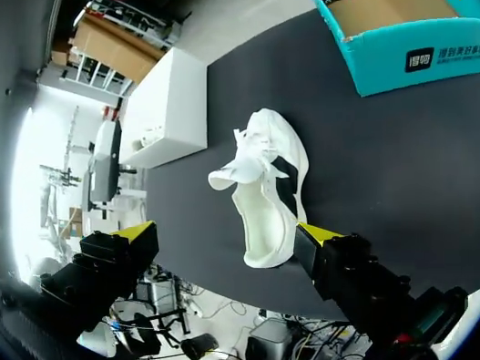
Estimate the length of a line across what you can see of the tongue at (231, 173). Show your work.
True size ≈ 8.0 cm
Edges: (208, 181), (259, 164)
Size in pixels = √((259 − 208)² + (181 − 164)²) = 54 px
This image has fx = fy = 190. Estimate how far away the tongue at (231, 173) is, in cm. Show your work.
Distance from the camera = focal length × true size / size in pixels = 190 × 8.0 / 54 = 28.1 cm
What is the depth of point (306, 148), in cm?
34.4
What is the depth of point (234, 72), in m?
0.517
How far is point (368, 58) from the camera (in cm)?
18.3
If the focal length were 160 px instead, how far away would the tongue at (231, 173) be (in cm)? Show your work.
Distance from the camera = focal length × true size / size in pixels = 160 × 8.0 / 54 = 23.7 cm
